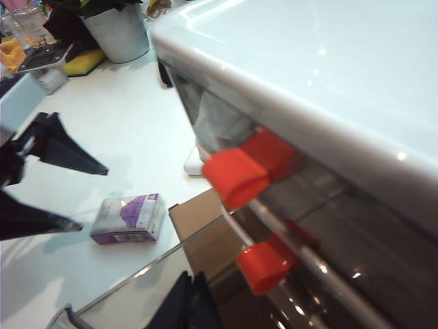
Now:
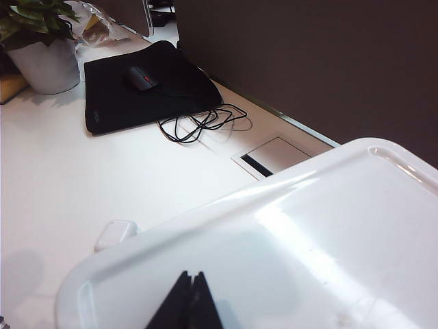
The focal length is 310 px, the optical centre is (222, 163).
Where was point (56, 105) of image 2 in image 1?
[131, 69]
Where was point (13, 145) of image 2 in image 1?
[99, 103]
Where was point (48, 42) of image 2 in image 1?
[120, 7]
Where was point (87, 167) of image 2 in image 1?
[165, 111]
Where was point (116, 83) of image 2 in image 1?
hidden
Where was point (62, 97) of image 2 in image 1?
[135, 63]
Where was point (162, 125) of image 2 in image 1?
hidden
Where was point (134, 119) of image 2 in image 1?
hidden
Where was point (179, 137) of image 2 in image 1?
hidden
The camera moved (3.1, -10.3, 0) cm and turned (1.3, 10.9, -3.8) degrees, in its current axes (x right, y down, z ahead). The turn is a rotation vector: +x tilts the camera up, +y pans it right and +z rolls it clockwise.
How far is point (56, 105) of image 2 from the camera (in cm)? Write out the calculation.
In image 1: (131, 69)
Lens distortion: small
With the camera's turn undone = (131, 69) rotated by (-1.3, -10.9, 3.8) degrees = (70, 62)
Parallax in y = 62 − 105 = -43 px
Pixels from centre = 62 − 163 = -101 px
Depth = (focal length × move down − pixels from centre × move ahead) / parallax = (310 × (-10.3) − (-101) × 0) / (-43) = (-3193 − 0) / (-43) = -3193 / (-43) = 74.3 cm
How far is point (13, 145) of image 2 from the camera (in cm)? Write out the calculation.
In image 1: (99, 103)
Lens distortion: small
With the camera's turn undone = (99, 103) rotated by (-1.3, -10.9, 3.8) degrees = (30, 94)
Parallax in y = 94 − 145 = -51 px
Pixels from centre = 94 − 163 = -69 px
Depth = (focal length × move down − pixels from centre × move ahead) / parallax = (310 × (-10.3) − (-69) × 0) / (-51) = (-3193 − 0) / (-51) = -3193 / (-51) = 62.6 cm
